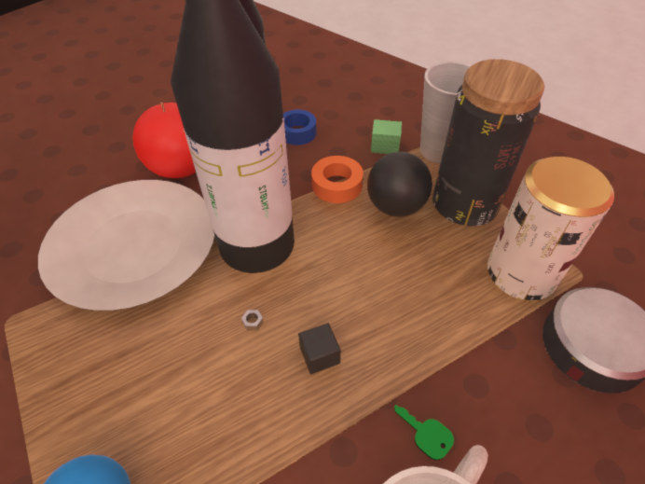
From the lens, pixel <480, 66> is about 40 cm away.
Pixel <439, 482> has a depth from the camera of 25 cm.
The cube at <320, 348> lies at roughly 37 cm from the camera.
